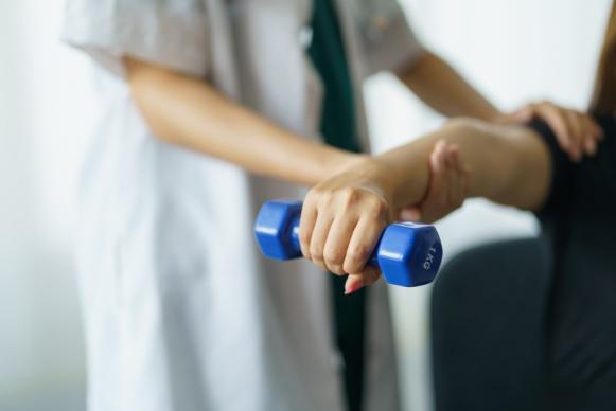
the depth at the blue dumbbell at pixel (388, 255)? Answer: 0.936 meters
